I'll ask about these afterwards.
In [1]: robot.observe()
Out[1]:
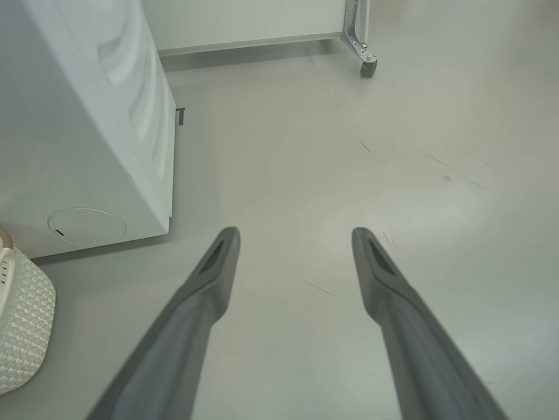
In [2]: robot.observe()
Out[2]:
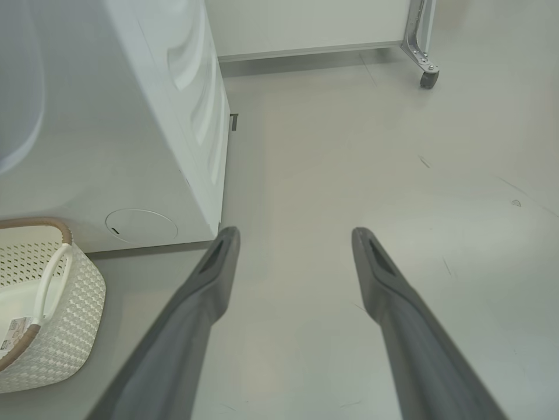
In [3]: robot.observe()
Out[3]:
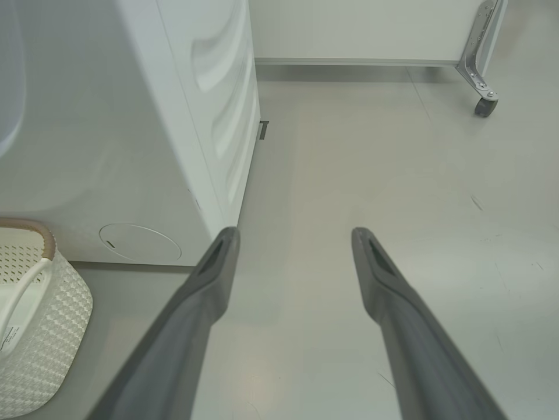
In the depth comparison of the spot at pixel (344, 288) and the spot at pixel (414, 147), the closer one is the spot at pixel (344, 288).
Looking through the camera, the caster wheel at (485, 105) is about 78 cm away.
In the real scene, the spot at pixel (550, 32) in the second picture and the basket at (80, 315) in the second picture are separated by 184 cm, point to point.
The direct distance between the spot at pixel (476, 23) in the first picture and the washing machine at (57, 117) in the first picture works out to 164 cm.
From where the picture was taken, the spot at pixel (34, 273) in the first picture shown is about 43 cm away.
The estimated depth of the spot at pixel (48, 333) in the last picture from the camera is 33 cm.
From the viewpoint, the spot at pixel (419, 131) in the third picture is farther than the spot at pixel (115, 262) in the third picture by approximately 30 cm.
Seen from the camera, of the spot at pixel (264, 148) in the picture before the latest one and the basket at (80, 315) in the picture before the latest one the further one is the spot at pixel (264, 148) in the picture before the latest one.
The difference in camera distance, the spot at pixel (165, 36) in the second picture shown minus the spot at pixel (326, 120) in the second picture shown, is -45 cm.
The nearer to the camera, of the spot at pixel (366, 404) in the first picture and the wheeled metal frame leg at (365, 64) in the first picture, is the spot at pixel (366, 404) in the first picture.
